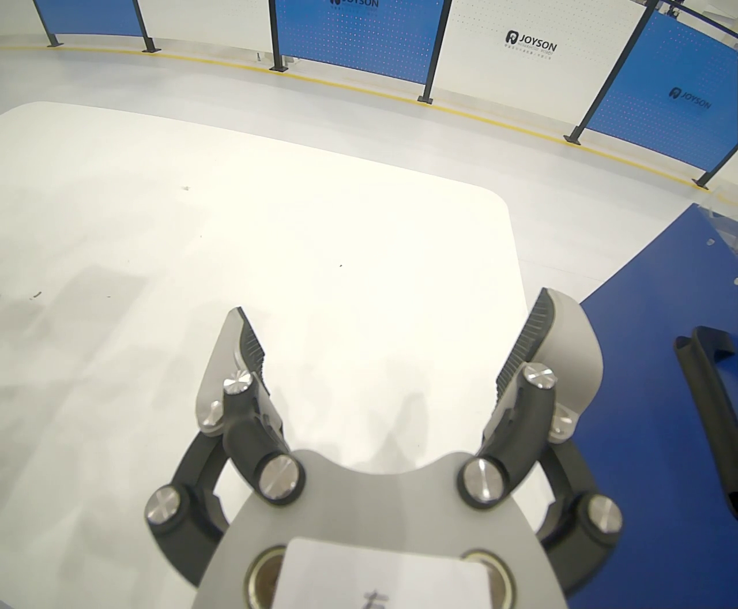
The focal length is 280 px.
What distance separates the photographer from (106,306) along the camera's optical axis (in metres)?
0.25

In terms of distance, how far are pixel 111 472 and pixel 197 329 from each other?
4.80 inches

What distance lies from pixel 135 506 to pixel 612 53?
345.9 centimetres

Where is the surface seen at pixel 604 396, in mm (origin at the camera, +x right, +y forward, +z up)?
(222, 270, -103)

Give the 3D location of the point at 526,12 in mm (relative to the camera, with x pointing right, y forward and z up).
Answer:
(1167, 2086, 2268)

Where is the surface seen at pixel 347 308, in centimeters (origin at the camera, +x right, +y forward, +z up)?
(-3.2, 29.2, -1.6)

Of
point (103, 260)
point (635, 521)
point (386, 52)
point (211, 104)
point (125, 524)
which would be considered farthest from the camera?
point (386, 52)

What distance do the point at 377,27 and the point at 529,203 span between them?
2.14m

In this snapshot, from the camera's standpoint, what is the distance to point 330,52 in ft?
8.55

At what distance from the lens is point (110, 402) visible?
0.20 metres

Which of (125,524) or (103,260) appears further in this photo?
(103,260)

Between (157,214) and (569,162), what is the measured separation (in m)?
2.91

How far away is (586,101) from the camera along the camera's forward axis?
2.36 m

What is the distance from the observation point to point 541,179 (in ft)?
6.72

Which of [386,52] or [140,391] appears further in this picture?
[386,52]

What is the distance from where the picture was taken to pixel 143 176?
0.37 m

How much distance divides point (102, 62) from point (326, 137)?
2904mm

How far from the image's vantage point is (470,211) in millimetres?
437

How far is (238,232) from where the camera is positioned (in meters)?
0.33

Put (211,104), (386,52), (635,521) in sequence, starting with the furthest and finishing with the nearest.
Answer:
(386,52), (211,104), (635,521)

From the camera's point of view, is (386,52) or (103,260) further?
(386,52)

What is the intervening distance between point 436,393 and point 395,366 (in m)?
0.04

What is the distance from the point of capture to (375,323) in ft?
0.94
